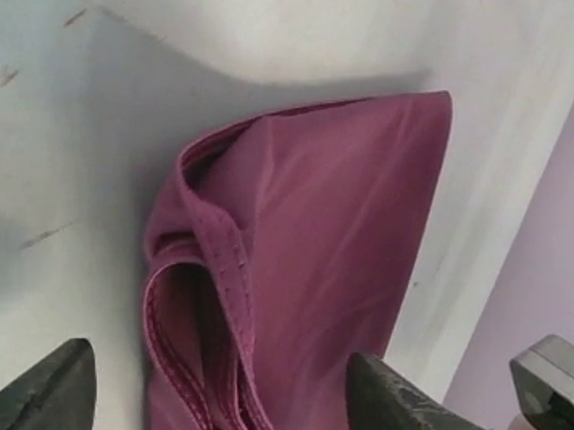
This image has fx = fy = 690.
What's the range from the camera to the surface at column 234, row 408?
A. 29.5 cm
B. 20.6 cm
B
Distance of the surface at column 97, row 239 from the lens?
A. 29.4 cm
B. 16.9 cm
B
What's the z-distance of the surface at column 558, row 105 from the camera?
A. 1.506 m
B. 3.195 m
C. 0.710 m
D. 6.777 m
C
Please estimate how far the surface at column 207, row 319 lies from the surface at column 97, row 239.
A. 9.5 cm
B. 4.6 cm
B
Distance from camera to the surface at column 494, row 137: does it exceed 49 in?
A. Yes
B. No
B
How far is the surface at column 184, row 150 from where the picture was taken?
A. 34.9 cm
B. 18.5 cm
B
